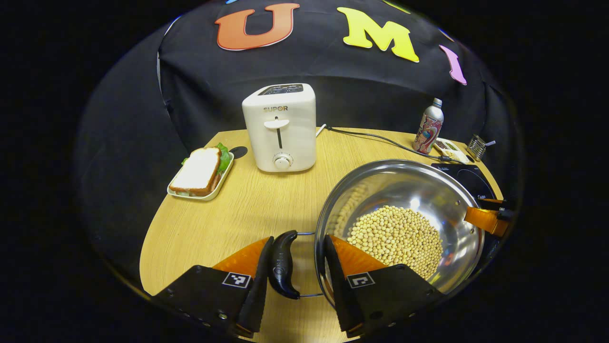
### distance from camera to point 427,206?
Somewhere near 19 centimeters.

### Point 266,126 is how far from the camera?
20 centimeters.

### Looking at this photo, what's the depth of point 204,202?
22 centimeters.

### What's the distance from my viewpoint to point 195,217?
Looks like 20 centimeters.

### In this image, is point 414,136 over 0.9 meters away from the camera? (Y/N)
N

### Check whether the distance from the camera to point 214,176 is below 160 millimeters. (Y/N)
N

